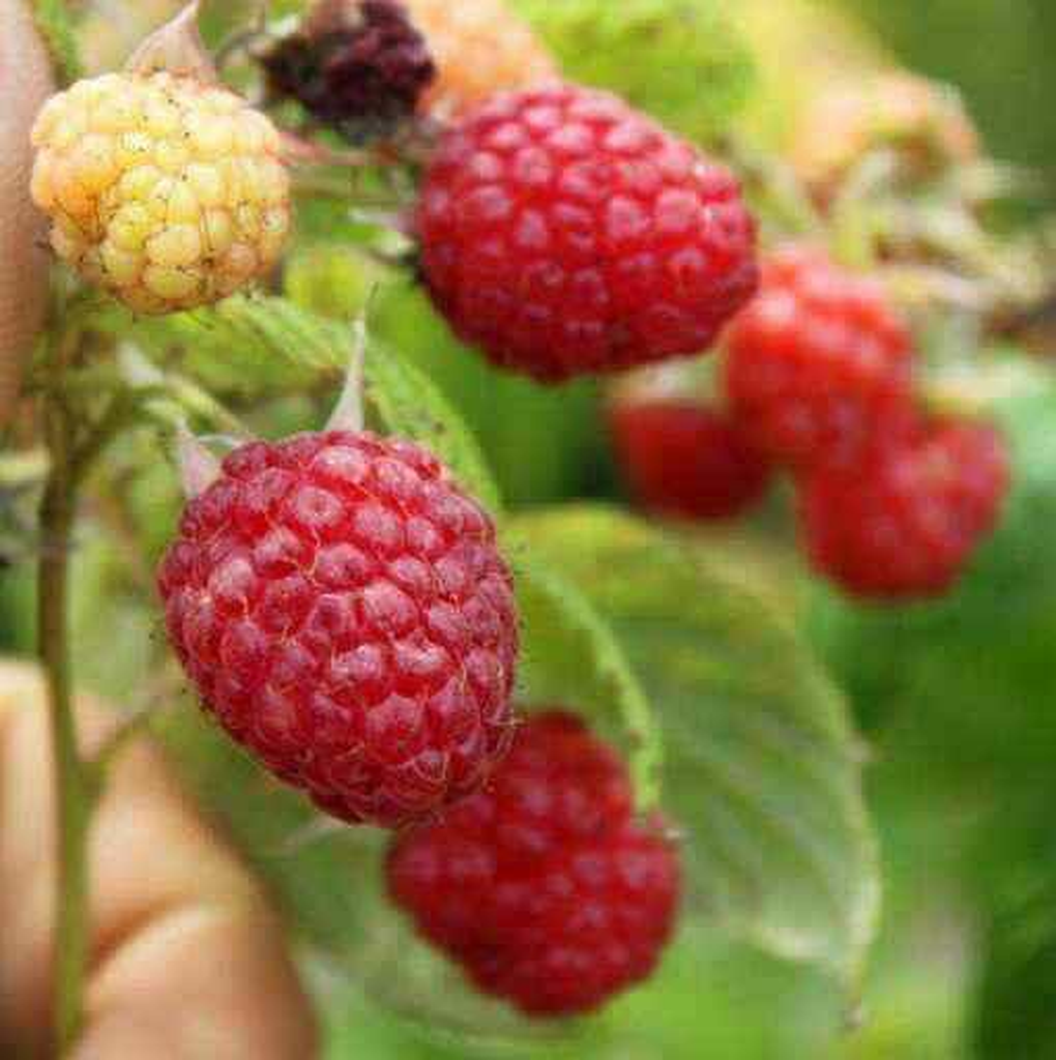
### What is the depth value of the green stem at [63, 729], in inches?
About 8.6 inches from the camera.

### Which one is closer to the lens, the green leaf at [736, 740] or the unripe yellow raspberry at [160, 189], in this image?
The unripe yellow raspberry is nearer the lens.

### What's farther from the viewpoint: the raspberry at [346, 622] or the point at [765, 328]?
The point at [765, 328] is further away.

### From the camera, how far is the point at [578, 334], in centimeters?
Roughly 20.1 centimeters.

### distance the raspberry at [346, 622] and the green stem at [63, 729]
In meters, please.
About 0.045 meters, straight-line.

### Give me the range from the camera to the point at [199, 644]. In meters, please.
Around 0.180 meters.

